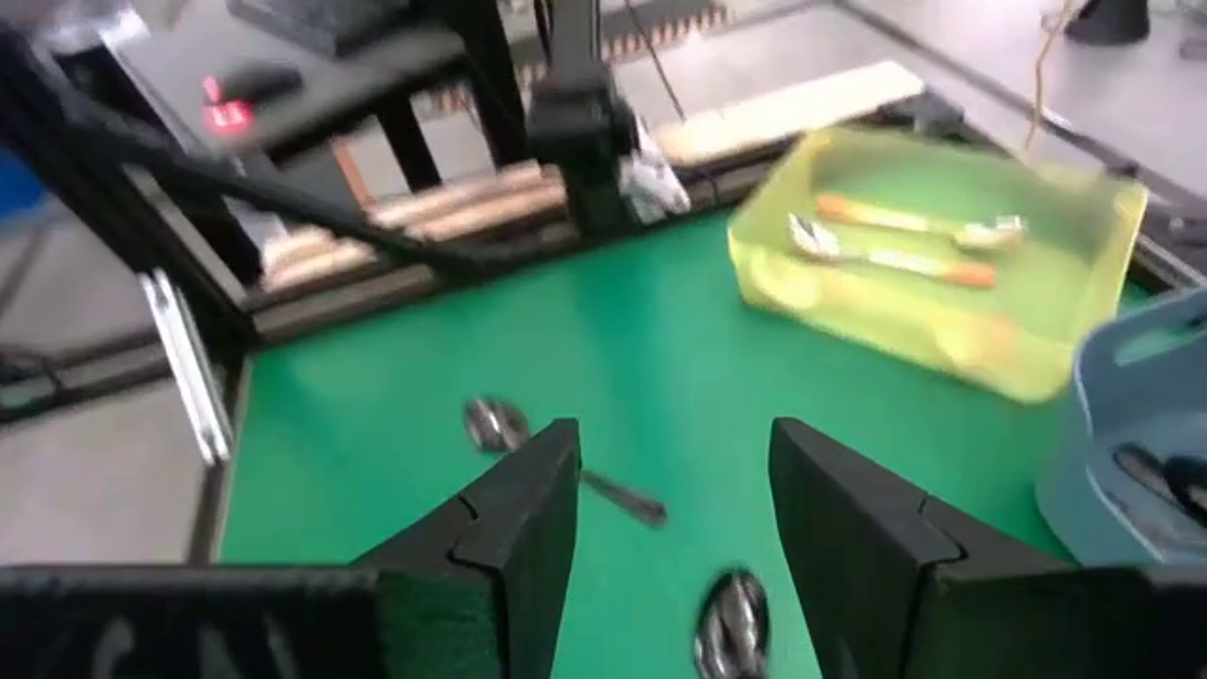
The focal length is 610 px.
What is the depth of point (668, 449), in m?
0.437
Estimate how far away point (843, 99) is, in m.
0.689
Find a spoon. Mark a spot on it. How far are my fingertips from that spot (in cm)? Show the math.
Where the fingertips would meet: pixel (669, 449), depth ≈ 10.9 cm
Spoon: pixel (736, 621), depth ≈ 33.0 cm
Forward = object depth − fingertip depth = 33.0 − 10.9 = 22.1 cm
Right of the fingertips ≈ 5.8 cm
Down from the fingertips ≈ 13.1 cm
Straight-line distance = √(forward² + right² + down²) = √(22.1² + 5.8² + 13.1²) = 26.3 cm
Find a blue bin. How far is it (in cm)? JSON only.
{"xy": [1121, 525], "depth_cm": 29.9}
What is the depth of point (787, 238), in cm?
54.4
